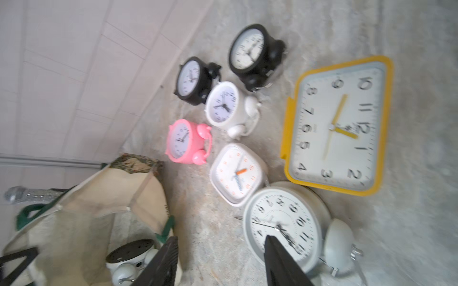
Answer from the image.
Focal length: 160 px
Q: TCP to the white twin-bell alarm clock at (131, 257), side/vertical/depth components? Measure in inches. No need to be exact. Return JSON. Use signs: + is right and down and forward.
A: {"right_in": -9, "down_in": 12, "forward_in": 7}
Q: The big white clock at (282, 227) within 8 in of the fingers' ends? Return JSON.
A: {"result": true}
